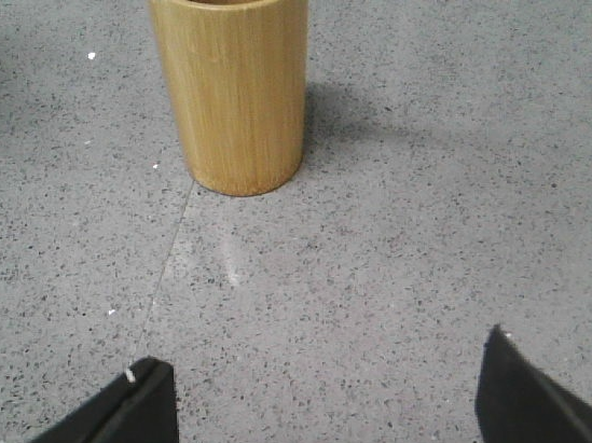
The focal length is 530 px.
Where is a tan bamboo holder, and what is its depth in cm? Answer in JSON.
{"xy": [232, 54], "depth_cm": 25.5}
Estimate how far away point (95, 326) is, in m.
0.291
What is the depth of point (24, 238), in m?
0.321
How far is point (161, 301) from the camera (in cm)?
30.0
